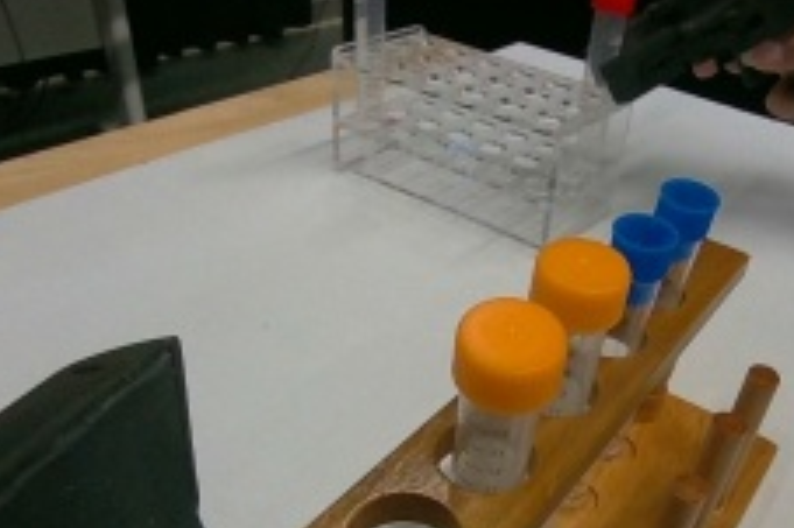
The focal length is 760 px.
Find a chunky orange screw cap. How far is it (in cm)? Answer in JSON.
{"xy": [512, 351], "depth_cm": 13.6}
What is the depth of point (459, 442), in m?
0.155
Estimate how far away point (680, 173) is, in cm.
52.1
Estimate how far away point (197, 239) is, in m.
0.393
